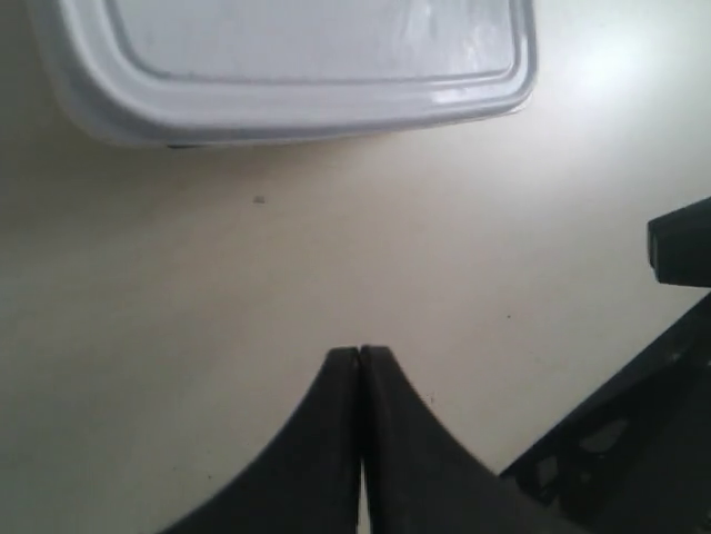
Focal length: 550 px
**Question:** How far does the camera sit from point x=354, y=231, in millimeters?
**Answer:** 255 mm

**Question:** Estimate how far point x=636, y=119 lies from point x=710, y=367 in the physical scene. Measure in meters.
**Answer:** 0.186 m

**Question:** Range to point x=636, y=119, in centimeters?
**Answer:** 39.1 cm

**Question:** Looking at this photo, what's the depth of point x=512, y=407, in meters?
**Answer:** 0.312 m

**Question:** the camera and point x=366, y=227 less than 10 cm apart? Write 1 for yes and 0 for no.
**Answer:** 0

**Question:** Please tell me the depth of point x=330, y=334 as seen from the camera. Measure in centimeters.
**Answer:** 24.6 cm

